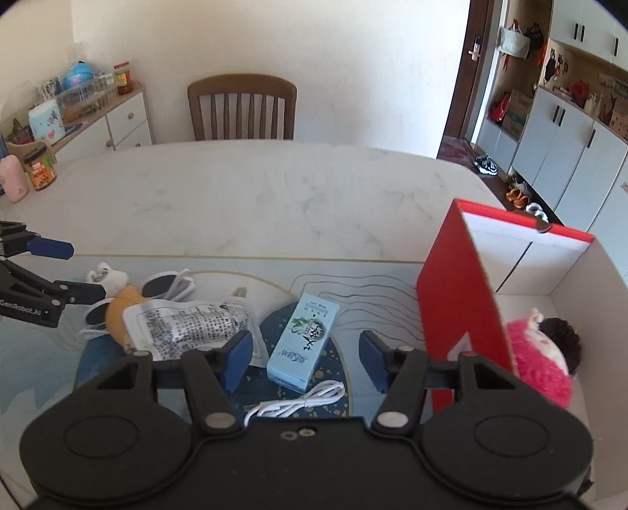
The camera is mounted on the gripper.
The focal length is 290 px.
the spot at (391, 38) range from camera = 79.9 centimeters
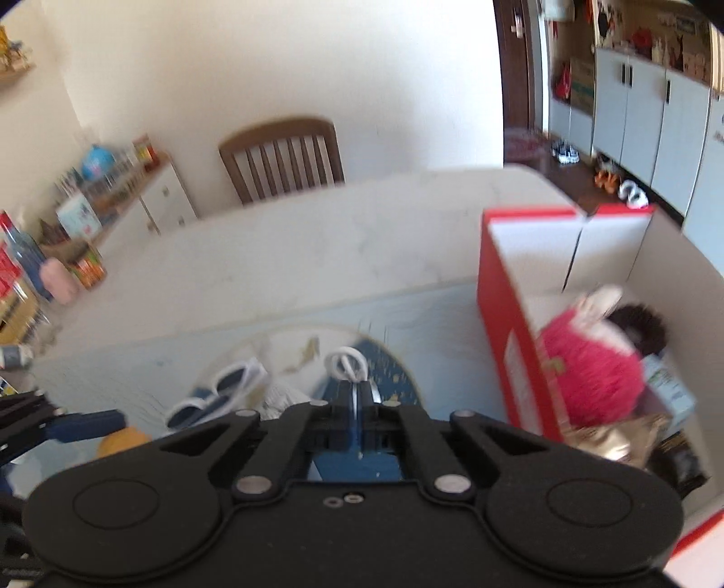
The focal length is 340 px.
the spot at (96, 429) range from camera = 16.1 centimeters
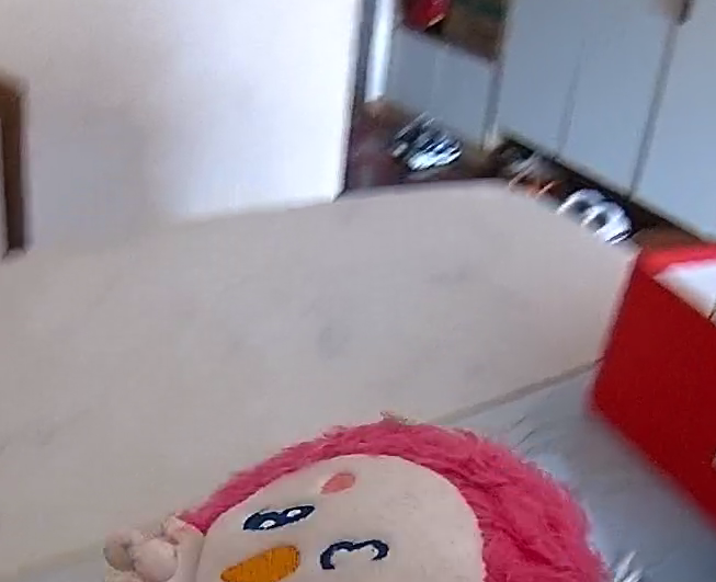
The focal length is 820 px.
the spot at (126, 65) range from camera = 122.3 centimeters
